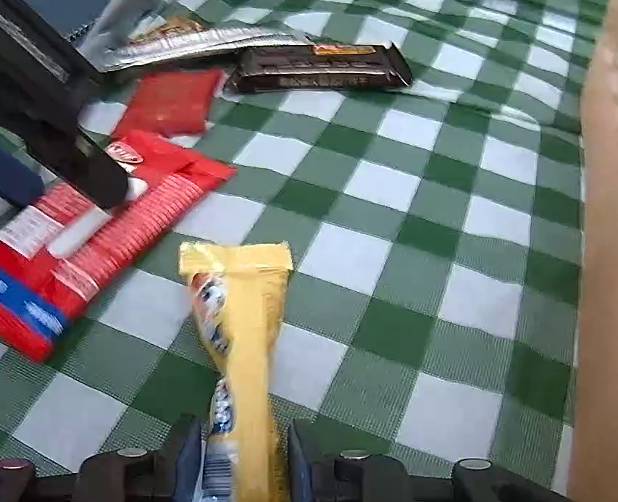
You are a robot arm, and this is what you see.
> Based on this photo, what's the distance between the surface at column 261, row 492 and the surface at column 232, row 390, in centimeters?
Approximately 2.7 cm.
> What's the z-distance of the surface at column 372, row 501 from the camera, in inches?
Approximately 3.1 in.
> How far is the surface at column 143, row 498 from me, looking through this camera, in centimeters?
Approximately 8.2 cm.
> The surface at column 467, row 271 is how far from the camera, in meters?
Approximately 0.217 m.
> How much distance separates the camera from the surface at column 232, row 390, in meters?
Approximately 0.125 m.
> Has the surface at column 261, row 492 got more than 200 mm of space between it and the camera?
Nope.
